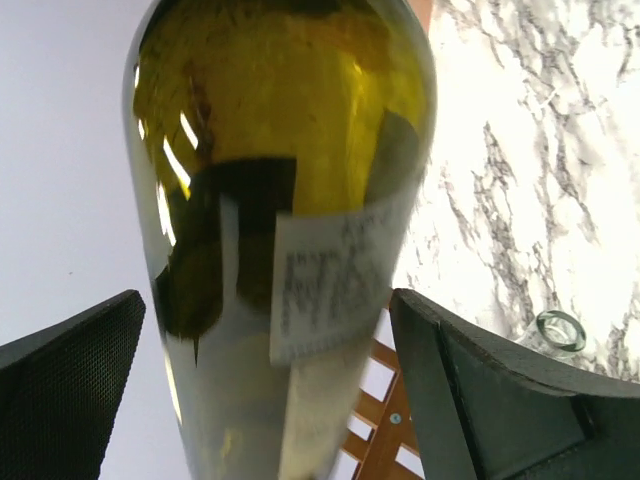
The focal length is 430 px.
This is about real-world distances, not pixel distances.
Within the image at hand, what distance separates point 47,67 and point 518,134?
71.4 centimetres

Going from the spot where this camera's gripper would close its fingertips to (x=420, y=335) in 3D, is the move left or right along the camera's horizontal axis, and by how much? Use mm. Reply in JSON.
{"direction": "right", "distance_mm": 47}

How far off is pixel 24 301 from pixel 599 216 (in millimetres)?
725

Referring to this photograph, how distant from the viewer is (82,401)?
100mm

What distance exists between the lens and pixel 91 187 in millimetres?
670

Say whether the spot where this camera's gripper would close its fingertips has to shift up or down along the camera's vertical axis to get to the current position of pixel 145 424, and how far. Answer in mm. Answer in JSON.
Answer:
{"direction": "down", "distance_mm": 264}

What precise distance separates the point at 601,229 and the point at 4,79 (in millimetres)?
827

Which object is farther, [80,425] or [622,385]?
[80,425]

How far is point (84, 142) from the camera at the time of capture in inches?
26.63

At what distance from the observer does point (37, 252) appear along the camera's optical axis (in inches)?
25.08

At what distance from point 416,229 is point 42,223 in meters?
0.566

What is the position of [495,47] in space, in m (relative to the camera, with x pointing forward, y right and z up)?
(0.385, 0.150, 0.165)

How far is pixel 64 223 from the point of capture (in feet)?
2.140

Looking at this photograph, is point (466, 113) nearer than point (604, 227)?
No

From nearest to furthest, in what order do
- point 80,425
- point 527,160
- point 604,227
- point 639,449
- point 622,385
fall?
point 639,449 → point 622,385 → point 80,425 → point 604,227 → point 527,160

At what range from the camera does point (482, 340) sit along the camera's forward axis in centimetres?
10.2

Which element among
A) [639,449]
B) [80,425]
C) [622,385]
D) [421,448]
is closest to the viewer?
[639,449]

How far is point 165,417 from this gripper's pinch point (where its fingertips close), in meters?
0.607

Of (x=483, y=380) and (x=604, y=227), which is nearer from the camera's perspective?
(x=483, y=380)

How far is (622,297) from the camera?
0.308 m

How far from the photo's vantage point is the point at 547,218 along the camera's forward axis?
0.362 metres

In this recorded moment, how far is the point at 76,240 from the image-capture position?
653 mm

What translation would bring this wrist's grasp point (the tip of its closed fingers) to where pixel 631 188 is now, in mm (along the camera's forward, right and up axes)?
(141, 215, 53)

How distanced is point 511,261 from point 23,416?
1.351ft

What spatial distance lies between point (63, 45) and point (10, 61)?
0.087 meters

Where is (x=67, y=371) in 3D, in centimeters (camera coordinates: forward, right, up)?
(9.2, -5.7, -3.0)

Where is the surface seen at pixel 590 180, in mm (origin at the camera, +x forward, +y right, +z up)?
(316, 188, 41)
